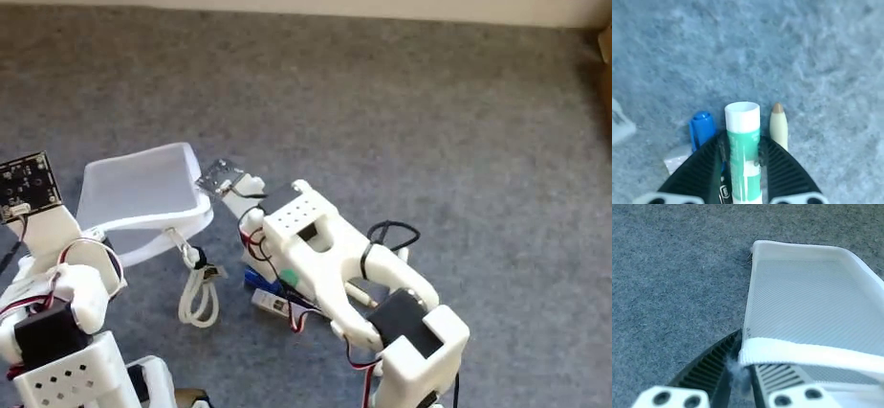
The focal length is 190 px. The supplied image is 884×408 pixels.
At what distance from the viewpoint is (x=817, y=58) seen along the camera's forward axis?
10.7cm

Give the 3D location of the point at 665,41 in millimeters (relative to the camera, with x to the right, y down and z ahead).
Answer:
(-48, -33, 105)

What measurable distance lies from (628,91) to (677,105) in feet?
0.096

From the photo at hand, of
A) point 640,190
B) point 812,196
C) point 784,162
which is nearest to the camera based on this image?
point 812,196

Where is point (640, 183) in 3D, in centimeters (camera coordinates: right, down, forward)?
(-8.2, 5.9, 13.9)

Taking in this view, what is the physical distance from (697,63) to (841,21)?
0.264ft

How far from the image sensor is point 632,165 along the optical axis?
0.134m

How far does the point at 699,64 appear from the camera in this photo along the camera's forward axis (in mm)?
109

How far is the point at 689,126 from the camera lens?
0.118m

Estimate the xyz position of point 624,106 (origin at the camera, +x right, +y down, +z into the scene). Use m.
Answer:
(-0.079, 0.003, 0.118)

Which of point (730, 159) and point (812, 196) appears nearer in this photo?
point (812, 196)

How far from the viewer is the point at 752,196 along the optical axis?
4.58 inches

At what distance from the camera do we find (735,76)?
4.37 inches

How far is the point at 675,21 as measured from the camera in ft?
0.333

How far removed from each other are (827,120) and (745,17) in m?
0.078

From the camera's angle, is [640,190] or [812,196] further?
[640,190]

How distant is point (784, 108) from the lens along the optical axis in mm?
117

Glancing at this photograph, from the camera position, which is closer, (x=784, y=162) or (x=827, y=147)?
(x=784, y=162)

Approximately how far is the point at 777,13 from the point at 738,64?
1.32 inches

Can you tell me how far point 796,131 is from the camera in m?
0.122

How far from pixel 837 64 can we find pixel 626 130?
0.136 metres

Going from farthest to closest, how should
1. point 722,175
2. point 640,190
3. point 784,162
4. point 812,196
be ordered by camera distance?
point 640,190 → point 722,175 → point 784,162 → point 812,196

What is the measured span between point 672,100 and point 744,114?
4.8 cm
